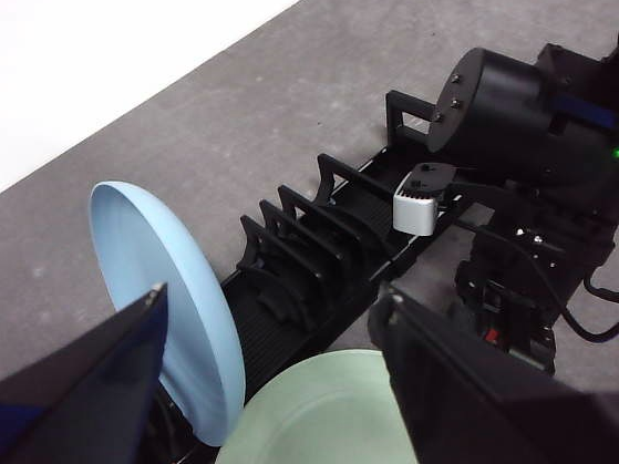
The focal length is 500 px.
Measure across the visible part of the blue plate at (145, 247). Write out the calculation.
Actual size ≈ 18.7 cm
Edge pixels: (99, 183), (239, 412)
Size in the image = √((239 − 99)² + (412 − 183)²) = 268 px
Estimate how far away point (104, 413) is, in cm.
9.3
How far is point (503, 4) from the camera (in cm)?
73.3
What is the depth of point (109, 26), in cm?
72.7
